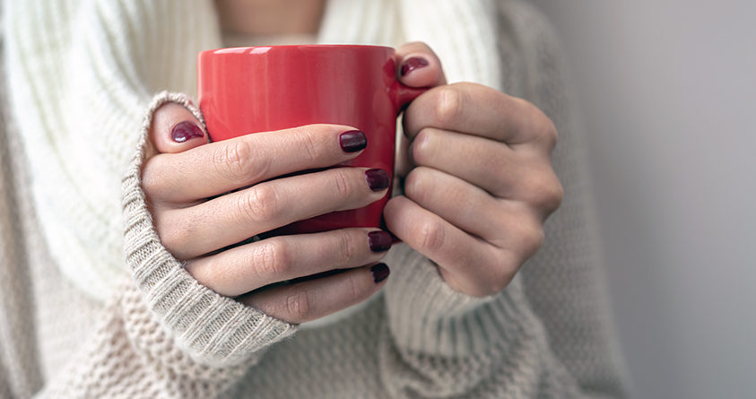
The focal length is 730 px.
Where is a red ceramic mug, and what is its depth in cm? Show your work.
Position in the image: (308, 102)
Edge pixels: (197, 65), (395, 134)
Apparent span = √((395 − 197)² + (134 − 65)²) = 210 px
Actual span ≈ 8.9 cm
Distance = focal length × actual span / apparent span = 730 × 8.9 / 210 = 30.9 cm
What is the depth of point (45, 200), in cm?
45.9
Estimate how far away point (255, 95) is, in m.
0.307
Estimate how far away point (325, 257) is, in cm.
30.6
